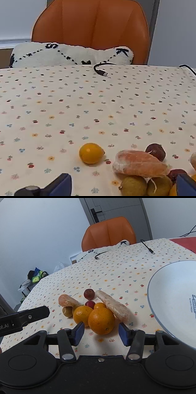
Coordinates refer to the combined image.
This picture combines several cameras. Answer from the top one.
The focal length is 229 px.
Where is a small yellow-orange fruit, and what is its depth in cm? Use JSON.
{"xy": [91, 153], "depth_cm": 24.4}
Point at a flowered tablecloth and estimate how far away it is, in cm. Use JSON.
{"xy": [5, 114], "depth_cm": 30.2}
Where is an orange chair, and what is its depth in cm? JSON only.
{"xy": [91, 25], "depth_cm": 88.4}
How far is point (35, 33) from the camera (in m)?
0.808
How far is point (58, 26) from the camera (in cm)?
84.1
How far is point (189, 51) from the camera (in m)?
1.430
